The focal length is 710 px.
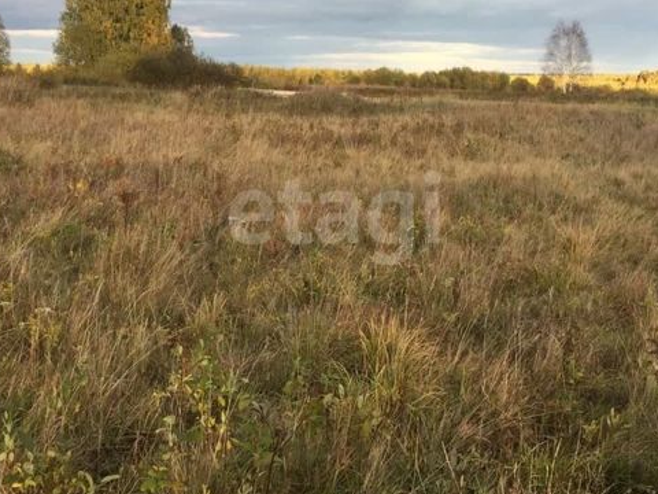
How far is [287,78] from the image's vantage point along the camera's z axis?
199 feet

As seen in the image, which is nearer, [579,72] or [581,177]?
[581,177]

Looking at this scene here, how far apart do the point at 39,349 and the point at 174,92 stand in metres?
21.0

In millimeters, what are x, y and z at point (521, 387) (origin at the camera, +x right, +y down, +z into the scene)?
(856, 621, 3177)

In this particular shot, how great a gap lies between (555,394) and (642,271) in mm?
2609

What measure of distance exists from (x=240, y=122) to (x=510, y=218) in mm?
8293

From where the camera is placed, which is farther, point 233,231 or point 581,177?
point 581,177

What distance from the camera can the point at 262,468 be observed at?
239cm

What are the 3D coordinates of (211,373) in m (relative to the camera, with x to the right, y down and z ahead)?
(-0.47, 0.50, 2.87)

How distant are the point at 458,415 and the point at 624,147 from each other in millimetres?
12355

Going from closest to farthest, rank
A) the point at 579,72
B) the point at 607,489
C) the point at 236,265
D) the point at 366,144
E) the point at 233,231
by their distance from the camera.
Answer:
the point at 607,489 < the point at 236,265 < the point at 233,231 < the point at 366,144 < the point at 579,72

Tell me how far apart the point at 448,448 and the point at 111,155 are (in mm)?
6940

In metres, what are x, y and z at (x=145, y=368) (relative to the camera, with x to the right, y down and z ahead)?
(-0.83, 0.55, 3.25)

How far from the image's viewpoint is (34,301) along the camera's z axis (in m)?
3.85

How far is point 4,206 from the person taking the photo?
6002 millimetres

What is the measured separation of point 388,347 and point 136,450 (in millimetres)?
1299

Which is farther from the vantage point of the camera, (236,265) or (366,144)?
(366,144)

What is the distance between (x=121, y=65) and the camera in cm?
3063

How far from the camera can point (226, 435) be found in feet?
8.08

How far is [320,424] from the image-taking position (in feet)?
8.97

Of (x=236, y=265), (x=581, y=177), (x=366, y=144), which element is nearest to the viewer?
(x=236, y=265)

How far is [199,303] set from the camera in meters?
4.18

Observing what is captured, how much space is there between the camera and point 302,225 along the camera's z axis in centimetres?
625
